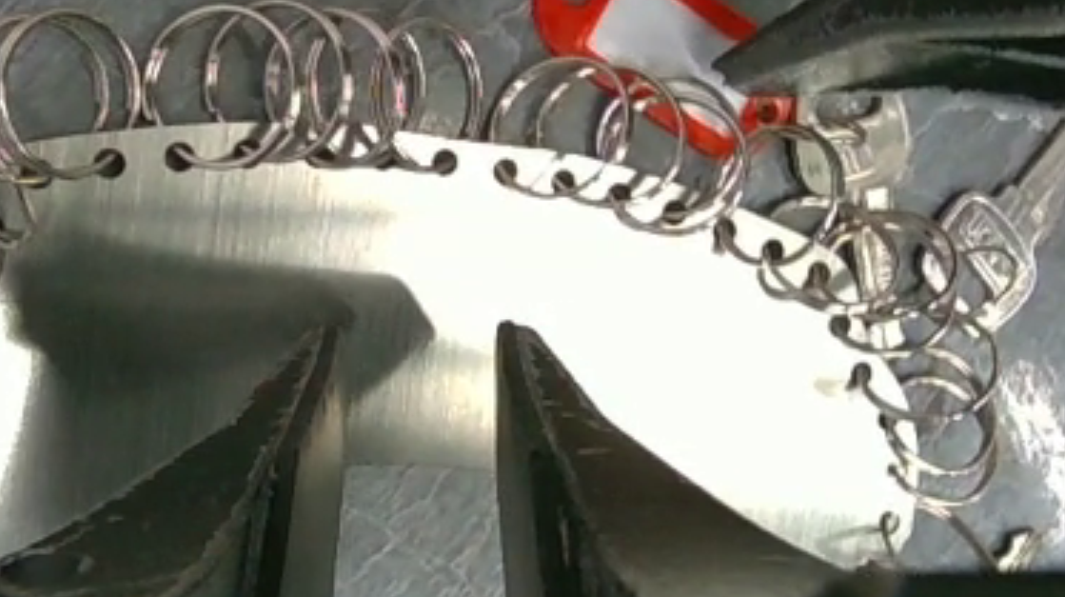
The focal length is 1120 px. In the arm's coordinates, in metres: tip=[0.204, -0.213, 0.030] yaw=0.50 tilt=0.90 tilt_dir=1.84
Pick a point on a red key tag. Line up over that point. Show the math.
Red key tag: at (615, 4)
Spot straight below the gripper: (382, 337)
Offset right in the picture ≈ 0.037 m
Offset up in the picture ≈ 0.051 m
Picture right, in the arm's axes = (cos(yaw), sin(yaw)) = (cos(0.50), sin(0.50)) = (0.878, 0.479)
Picture up, in the arm's axes = (-sin(yaw), cos(yaw)) = (-0.479, 0.878)
Move = offset right × picture right + offset up × picture up = 0.037 × (0.878, 0.479) + 0.051 × (-0.479, 0.878) = (0.008, 0.063) m
New position = tip + move = (0.204, -0.213) + (0.008, 0.063) = (0.212, -0.150) m
Distance to move = √(0.008² + 0.063²) = 0.064 m
Lined up to begin with (within 0.02 m)? 0.064 ≥ 0.02, so no
